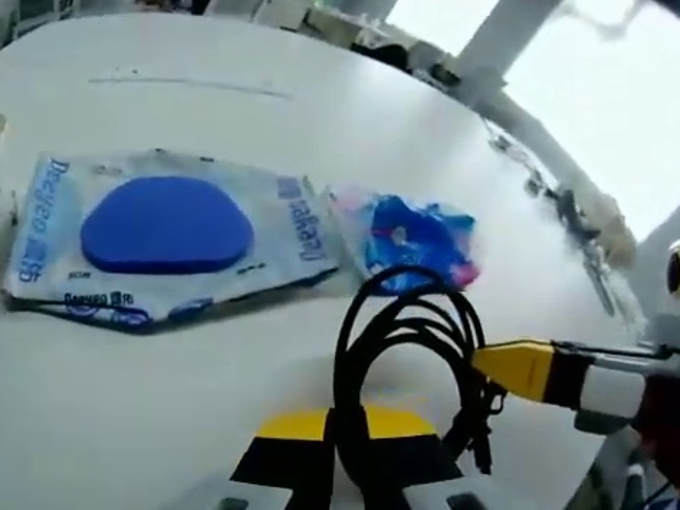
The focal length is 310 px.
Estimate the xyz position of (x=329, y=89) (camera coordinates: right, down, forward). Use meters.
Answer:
(-0.016, -0.286, 0.472)

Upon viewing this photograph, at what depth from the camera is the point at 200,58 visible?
38.1cm

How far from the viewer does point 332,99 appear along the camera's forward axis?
0.441 meters

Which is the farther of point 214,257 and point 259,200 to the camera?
point 259,200

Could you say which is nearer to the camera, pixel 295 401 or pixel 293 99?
pixel 295 401

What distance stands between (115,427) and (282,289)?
0.120 meters

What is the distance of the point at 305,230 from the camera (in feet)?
0.672

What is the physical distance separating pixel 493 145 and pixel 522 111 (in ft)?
5.489

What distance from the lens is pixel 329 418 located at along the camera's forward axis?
0.088 meters

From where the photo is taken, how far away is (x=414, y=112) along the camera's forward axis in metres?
0.604

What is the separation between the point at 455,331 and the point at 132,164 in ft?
0.804

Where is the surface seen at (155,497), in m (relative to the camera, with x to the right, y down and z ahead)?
(-0.082, 0.105, 0.083)

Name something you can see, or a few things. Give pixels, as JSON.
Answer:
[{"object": "white table", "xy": [62, 398]}]

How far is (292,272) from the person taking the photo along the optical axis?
17.9cm

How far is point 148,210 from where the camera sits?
0.162 meters

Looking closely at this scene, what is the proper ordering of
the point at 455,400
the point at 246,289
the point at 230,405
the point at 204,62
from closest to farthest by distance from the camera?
the point at 230,405 → the point at 246,289 → the point at 455,400 → the point at 204,62

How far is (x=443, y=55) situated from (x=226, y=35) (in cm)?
236.7

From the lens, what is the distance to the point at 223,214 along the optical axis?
7.39 inches
